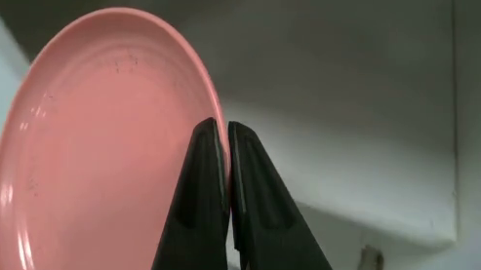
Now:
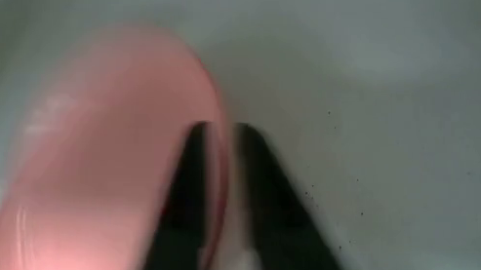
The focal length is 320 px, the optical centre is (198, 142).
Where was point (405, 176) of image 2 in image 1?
[372, 110]
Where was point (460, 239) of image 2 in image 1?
[388, 136]
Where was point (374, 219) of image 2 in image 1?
[353, 124]
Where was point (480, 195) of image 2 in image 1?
[401, 122]
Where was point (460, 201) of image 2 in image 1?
[392, 123]
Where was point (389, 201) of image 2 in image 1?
[362, 118]
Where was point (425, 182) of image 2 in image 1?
[380, 114]
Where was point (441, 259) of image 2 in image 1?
[378, 141]
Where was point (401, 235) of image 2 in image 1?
[364, 131]
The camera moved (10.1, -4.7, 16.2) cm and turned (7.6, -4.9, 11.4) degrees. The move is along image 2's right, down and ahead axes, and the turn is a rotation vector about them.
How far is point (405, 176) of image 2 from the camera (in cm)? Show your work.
Match in image 1: (372, 110)
Lens distortion: small
Without the rotation = (372, 110) rotated by (-7.6, 4.9, -11.4) degrees = (401, 114)
Disparity in y = 114 - 176 = -62 px
Pixels from centre = 114 - 142 = -28 px
Depth = (focal length * move down - pixels from centre * move ahead) / disparity = (320 * (-4.7) - (-28) * 16.2) / (-62) = (-1504 - (-453.6)) / (-62) = -1050.4 / (-62) = 16.9 cm
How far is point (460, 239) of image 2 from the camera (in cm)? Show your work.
Match in image 1: (388, 136)
Lens distortion: too large to triangulate
Depth by eye ≈ 13.4 cm
